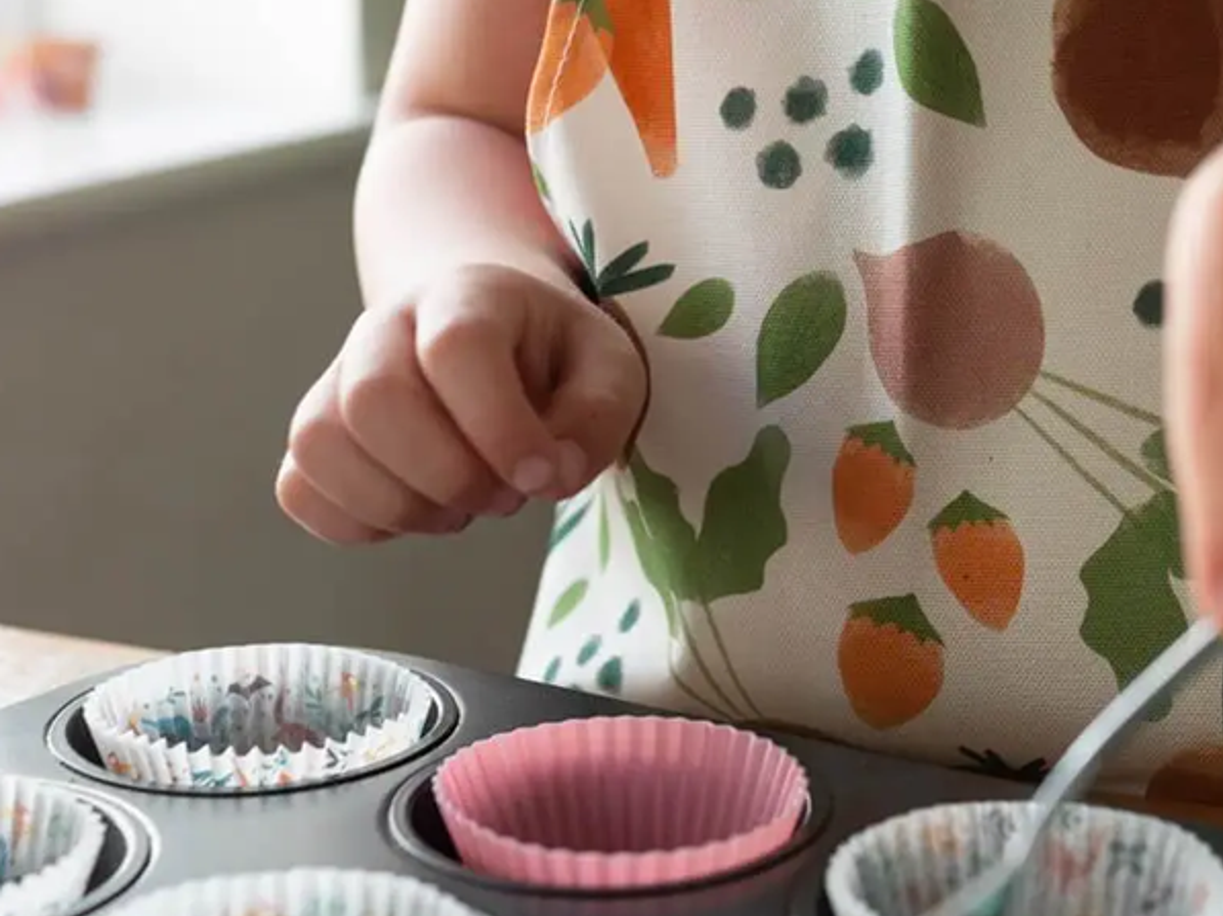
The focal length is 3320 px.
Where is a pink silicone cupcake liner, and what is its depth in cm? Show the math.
Position in the image: (619, 804)
Edge pixels: (439, 808), (804, 796)
Apparent size = sqrt((804 - 439)^2 + (808 - 796)^2) = 365 px
True size: about 6.6 cm
Depth = focal length * true size / apparent size = 3320 * 6.6 / 365 = 60.0 cm
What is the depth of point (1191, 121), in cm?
65.2
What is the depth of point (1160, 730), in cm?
63.9
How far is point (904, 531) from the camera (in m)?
0.660
